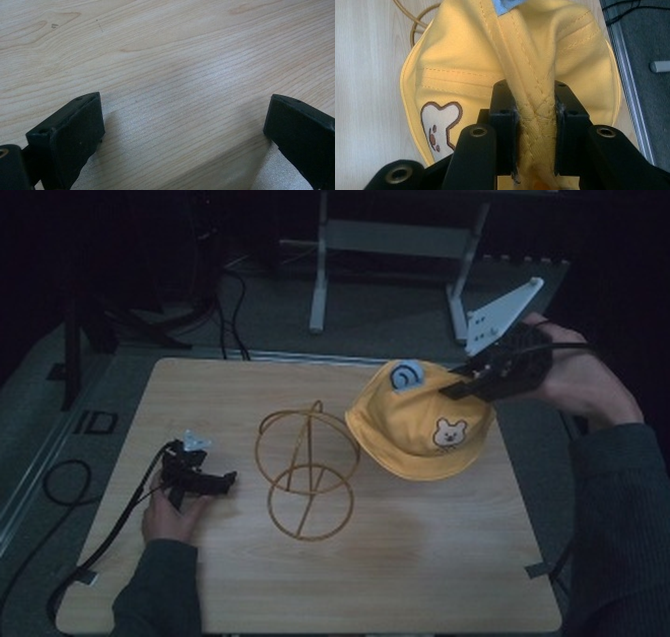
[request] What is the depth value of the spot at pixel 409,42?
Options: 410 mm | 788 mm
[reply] 410 mm
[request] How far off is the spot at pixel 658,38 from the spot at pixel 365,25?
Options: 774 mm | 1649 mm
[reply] 1649 mm
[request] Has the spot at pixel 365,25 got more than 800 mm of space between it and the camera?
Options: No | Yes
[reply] No
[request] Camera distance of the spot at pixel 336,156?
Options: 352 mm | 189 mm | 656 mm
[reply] 352 mm
